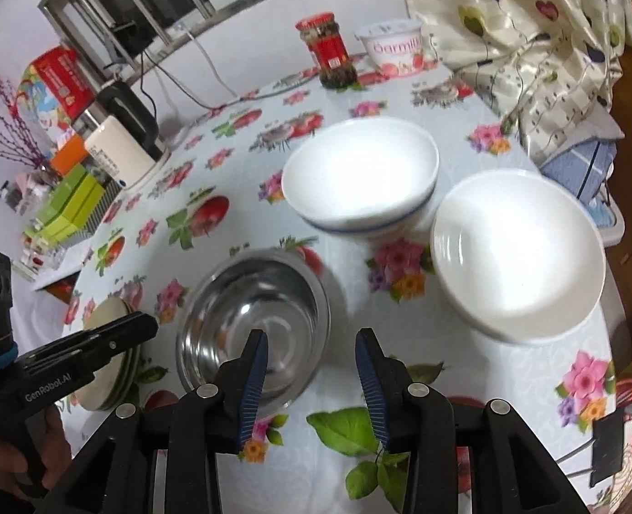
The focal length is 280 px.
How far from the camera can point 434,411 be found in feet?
0.213

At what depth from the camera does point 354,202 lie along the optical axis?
0.711 ft

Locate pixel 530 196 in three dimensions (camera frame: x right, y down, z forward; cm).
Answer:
(13.8, -3.9, 13.9)

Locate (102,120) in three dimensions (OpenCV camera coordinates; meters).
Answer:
(-0.437, -0.286, 0.403)

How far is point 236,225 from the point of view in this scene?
1.008ft

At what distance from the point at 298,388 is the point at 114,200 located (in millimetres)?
735

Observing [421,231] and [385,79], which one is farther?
[385,79]

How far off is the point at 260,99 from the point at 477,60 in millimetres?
464

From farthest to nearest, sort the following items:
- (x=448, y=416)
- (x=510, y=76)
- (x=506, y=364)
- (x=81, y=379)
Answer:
1. (x=510, y=76)
2. (x=506, y=364)
3. (x=81, y=379)
4. (x=448, y=416)

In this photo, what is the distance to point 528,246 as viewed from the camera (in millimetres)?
149

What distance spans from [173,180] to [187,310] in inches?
13.42

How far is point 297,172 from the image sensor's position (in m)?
0.203

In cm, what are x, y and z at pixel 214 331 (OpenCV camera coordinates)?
(-8.7, 6.4, 22.4)

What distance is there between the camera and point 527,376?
0.129 meters

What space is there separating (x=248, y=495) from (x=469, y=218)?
0.246 meters

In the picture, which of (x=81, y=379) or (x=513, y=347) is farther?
(x=513, y=347)

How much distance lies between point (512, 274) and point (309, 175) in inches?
6.51

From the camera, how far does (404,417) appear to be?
0.227 ft

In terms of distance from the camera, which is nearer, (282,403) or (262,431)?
(282,403)

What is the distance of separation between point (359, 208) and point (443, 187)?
87 millimetres

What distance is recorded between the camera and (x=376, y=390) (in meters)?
0.082

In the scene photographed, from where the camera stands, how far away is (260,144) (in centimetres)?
39.4

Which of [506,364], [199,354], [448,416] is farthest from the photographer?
[199,354]
